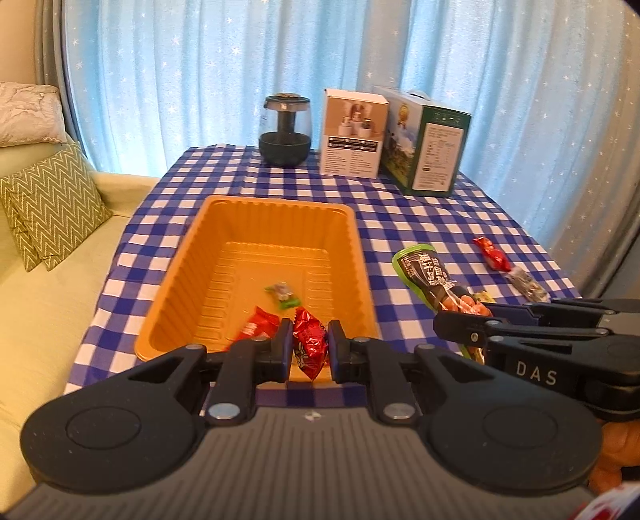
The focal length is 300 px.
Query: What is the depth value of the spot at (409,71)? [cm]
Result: 77.0 cm
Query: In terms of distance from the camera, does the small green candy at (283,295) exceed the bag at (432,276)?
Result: yes
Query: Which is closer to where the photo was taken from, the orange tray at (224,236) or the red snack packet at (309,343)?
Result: the red snack packet
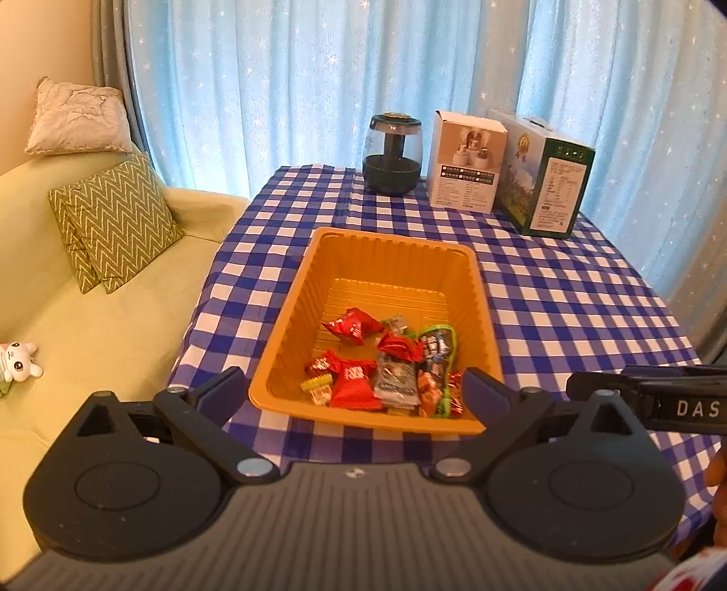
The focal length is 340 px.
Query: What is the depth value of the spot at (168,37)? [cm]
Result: 86.1 cm
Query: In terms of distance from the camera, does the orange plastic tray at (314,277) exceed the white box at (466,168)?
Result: no
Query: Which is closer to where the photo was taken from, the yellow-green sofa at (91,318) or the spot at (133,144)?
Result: the yellow-green sofa at (91,318)
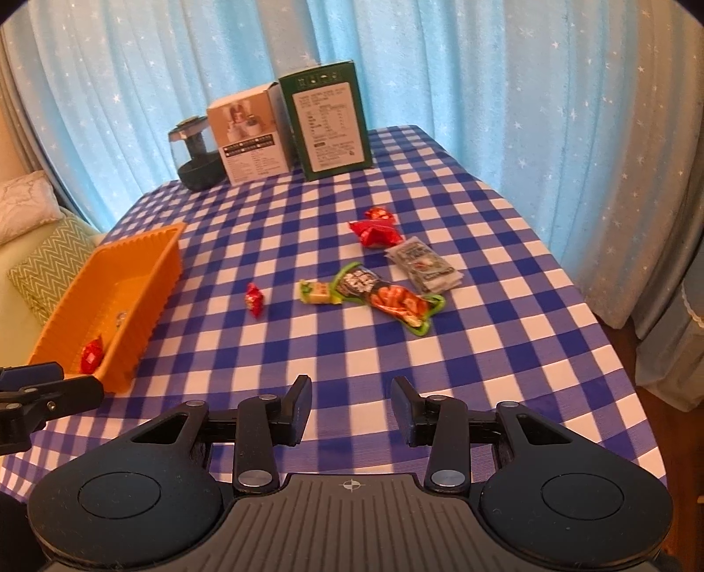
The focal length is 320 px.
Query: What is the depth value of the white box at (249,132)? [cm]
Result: 56.5 cm
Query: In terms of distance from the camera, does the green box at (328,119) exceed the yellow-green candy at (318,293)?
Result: yes
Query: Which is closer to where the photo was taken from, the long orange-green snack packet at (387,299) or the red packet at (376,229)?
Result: the long orange-green snack packet
